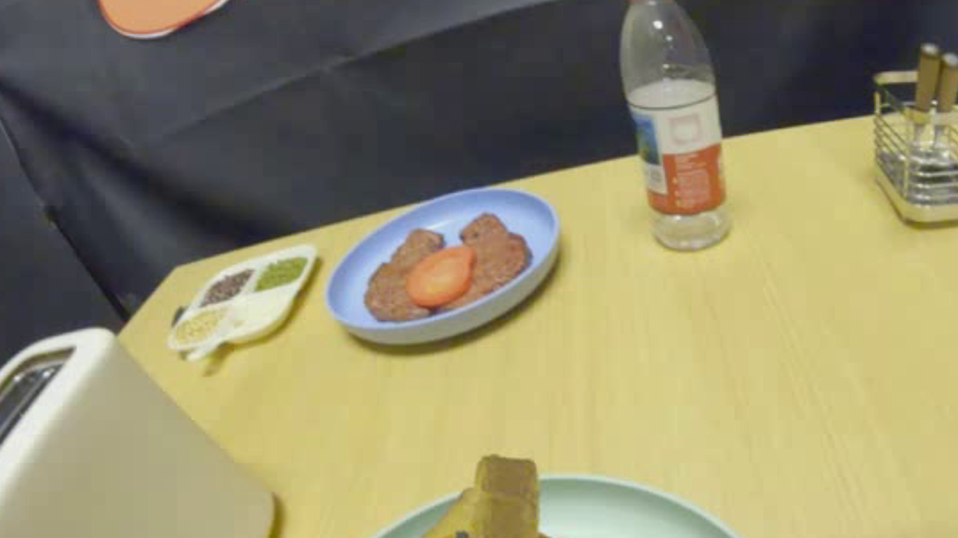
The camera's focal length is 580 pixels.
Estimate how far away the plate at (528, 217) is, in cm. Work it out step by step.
Real span: about 21.3 cm
Edge pixels: (334, 312), (558, 222)
Span in pixels = sqrt((558 - 334)^2 + (312 - 222)^2) = 241 px
Distance from the camera = focal length * real span / span in pixels = 580 * 21.3 / 241 = 51.3 cm
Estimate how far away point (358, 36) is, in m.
0.659
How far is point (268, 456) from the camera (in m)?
0.361
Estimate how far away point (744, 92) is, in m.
0.659
